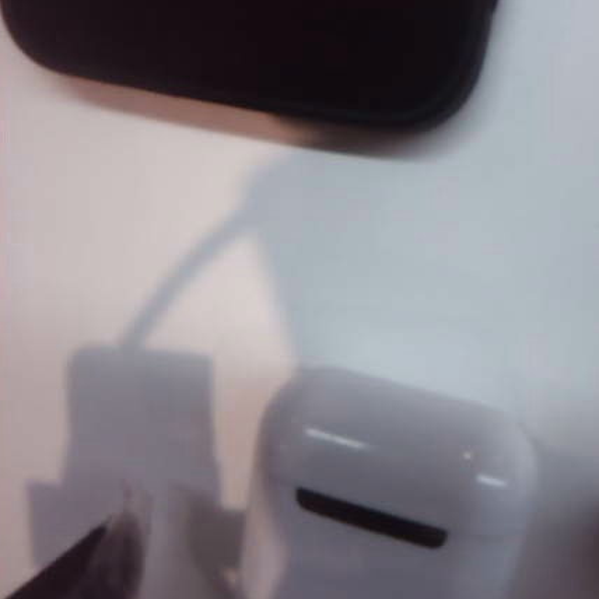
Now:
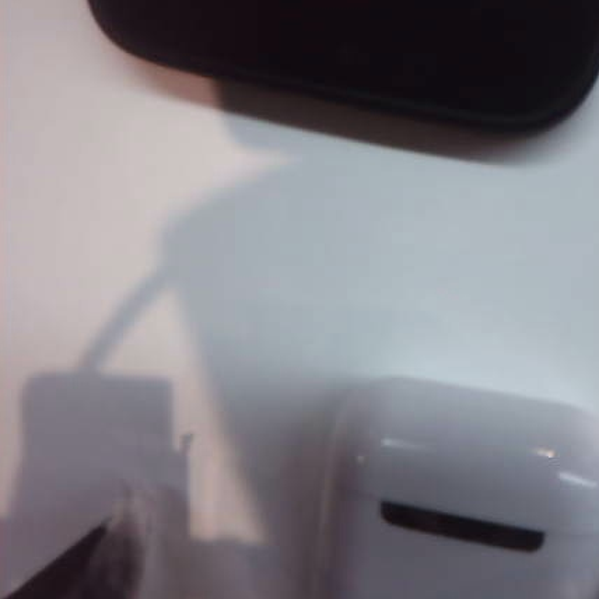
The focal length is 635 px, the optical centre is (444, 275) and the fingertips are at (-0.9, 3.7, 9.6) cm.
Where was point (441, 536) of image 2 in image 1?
[352, 527]
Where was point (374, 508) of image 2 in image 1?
[291, 495]
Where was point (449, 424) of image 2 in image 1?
[369, 418]
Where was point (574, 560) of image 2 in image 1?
[474, 560]
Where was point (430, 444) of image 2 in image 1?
[350, 437]
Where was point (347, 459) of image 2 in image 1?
[271, 447]
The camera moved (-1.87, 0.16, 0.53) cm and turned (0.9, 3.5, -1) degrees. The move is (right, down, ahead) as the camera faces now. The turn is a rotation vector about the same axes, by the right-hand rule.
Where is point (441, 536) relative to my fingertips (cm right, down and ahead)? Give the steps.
Match in image 1: (352, 527)
Lens distortion: small
Corrected for the turn = (352, 527) rotated by (-0.9, -3.5, 1) degrees = (307, 539)
Disparity in x = 307 − 441 = -134 px
Pixels from centre = 307 − 444 = -137 px
Depth = (focal length × move right − pixels from centre × move ahead) / disparity = (635 × (-1.87) − (-137) × 0.53) / (-134) = (-1187.45 − (-72.61)) / (-134) = -1114.84 / (-134) = 8.3 cm
Right of the camera = (x − centre x) × depth / focal length = (441 − 444) × 8.3 / 635 = 0.0 cm
Down from the camera = (y − centre y) × depth / focal length = (536 − 275) × 8.3 / 635 = 3.4 cm
Offset = (right, down, depth) − fingertips = (0.0, 3.4, 8.3) − (-0.9, 3.7, 9.6) = (0.9, -0.3, -1.3) cm
Would the fingertips close on that exact spot? yes
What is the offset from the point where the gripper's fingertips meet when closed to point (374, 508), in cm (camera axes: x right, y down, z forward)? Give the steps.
Match in image 1: (291, 495)
Lens distortion: small
Corrected for the turn = (291, 495) rotated by (-0.9, -3.5, 1) degrees = (244, 507)
Disparity in x = 244 − 374 = -130 px
Pixels from centre = 244 − 444 = -200 px
Depth = (focal length × move right − pixels from centre × move ahead) / disparity = (635 × (-1.87) − (-200) × 0.53) / (-130) = (-1187.45 − (-106)) / (-130) = -1081.45 / (-130) = 8.3 cm
Right of the camera = (x − centre x) × depth / focal length = (374 − 444) × 8.3 / 635 = -0.9 cm
Down from the camera = (y − centre y) × depth / focal length = (508 − 275) × 8.3 / 635 = 3.0 cm
Offset = (right, down, depth) − fingertips = (-0.9, 3.0, 8.3) − (-0.9, 3.7, 9.6) = (0.0, -0.7, -1.3) cm
Would the fingertips close on that exact spot? maybe
